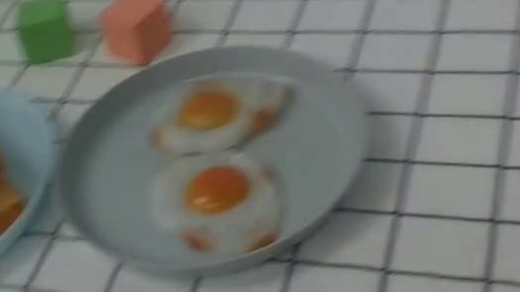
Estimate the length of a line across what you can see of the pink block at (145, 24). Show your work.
Actual span ≈ 4.8 cm
Opposite edges: (104, 37), (169, 17)
Span in the image = √((169 − 104)² + (37 − 17)²) = 68 px
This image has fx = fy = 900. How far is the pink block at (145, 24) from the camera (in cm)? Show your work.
Depth = focal length × actual span / span in the image = 900 × 4.8 / 68 = 63.5 cm
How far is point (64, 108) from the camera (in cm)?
62.5
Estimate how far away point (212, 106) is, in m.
0.567
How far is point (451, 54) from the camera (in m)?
0.567
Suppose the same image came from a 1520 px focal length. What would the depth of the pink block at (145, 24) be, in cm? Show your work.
Depth = focal length × actual span / span in the image = 1520 × 4.8 / 68 = 107.3 cm
